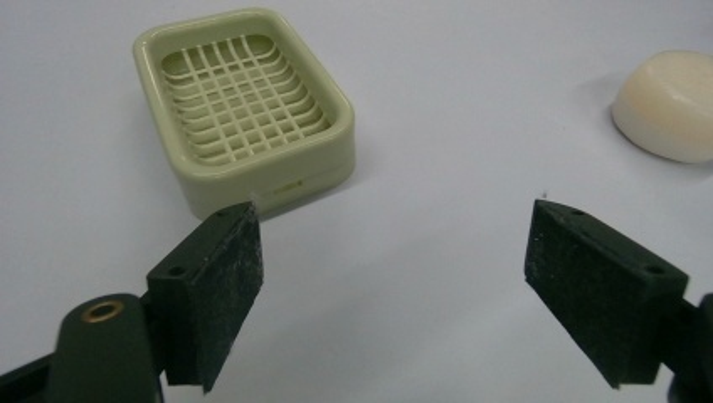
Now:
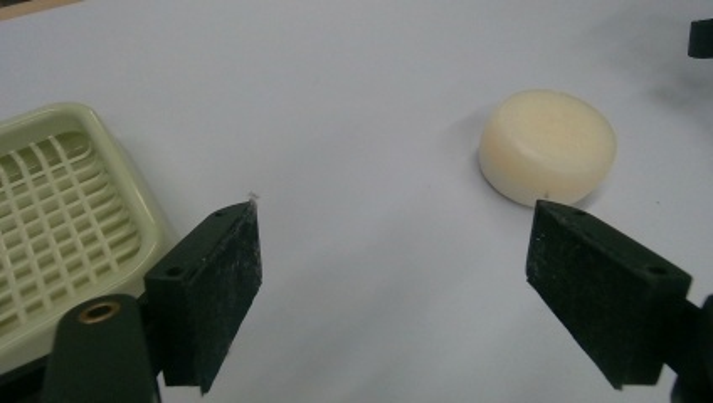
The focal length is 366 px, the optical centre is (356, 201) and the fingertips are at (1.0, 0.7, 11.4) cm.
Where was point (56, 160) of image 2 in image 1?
[244, 55]
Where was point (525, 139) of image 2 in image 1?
[677, 87]
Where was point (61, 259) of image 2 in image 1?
[258, 125]
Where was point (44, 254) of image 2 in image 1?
[245, 119]
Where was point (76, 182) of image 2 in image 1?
[263, 73]
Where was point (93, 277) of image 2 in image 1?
[285, 142]
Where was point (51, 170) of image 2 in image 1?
[241, 62]
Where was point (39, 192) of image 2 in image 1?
[234, 76]
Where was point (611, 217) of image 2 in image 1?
out of view
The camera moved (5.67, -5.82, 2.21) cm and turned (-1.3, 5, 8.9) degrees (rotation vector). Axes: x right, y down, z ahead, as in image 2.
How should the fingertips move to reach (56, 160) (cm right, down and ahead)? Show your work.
Match in image 1: (244, 55)
Lens distortion: small
Corrected for the turn = (244, 55) rotated by (1.3, -5, -8.9) degrees = (184, 63)
Disparity in x = 184 - 56 = 128 px
Pixels from centre = 184 - 356 = -172 px
Depth = (focal length * move right - pixels from centre * move ahead) / disparity = (366 * 5.67 - (-172) * 2.21) / 128 = (2075.22 - (-380.12)) / 128 = 2455.34 / 128 = 19.2 cm
Right of the camera: about -15.9 cm
Down from the camera: about -2.2 cm
Offset = (right, down, depth) - fingertips = (-15.9, -2.2, 19.2) - (1.0, 0.7, 11.4) = (-16.9, -2.9, 7.8) cm
Would closing now pinch that exact spot? no
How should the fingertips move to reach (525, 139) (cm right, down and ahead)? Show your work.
Match in image 1: (677, 87)
Lens distortion: small
Corrected for the turn = (677, 87) rotated by (1.3, -5, -8.9) degrees = (607, 42)
Disparity in y = 42 - 139 = -97 px
Pixels from centre = 42 - 201 = -159 px
Depth = (focal length * move down - pixels from centre * move ahead) / disparity = (366 * (-5.82) - (-159) * 2.21) / (-97) = (-2130.12 - (-351.39)) / (-97) = -1778.73 / (-97) = 18.3 cm
Right of the camera = (x - centre x) * depth / focal length = (525 - 356) * 18.3 / 366 = 8.5 cm
Down from the camera = (y - centre y) * depth / focal length = (139 - 201) * 18.3 / 366 = -3.1 cm
Offset = (right, down, depth) - fingertips = (8.5, -3.1, 18.3) - (1.0, 0.7, 11.4) = (7.5, -3.8, 6.9) cm
Would closing now pinch that exact spot? no
